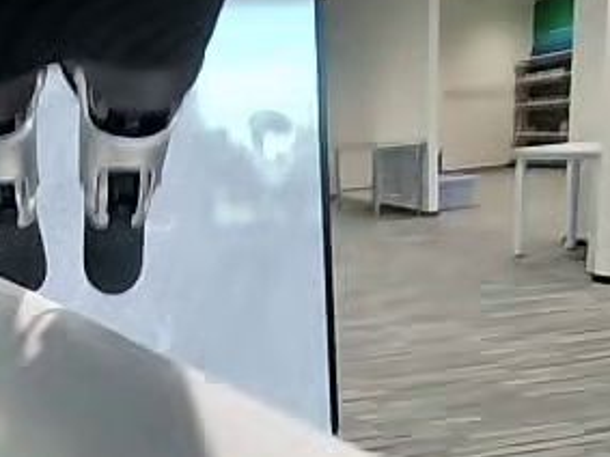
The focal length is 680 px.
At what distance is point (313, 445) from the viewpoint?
89mm

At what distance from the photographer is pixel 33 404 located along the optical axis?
10.9 centimetres

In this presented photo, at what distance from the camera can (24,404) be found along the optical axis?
0.11m

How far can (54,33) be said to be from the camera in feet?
0.21

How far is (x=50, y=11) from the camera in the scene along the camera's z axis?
0.06 m

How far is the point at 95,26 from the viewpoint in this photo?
0.06m

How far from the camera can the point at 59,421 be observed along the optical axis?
0.335 ft

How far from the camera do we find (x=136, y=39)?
0.07m

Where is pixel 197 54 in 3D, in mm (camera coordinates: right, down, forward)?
(-12, -19, 76)

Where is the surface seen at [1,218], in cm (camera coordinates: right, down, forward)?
(-6.2, -0.3, 13.3)

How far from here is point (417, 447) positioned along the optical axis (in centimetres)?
152.7
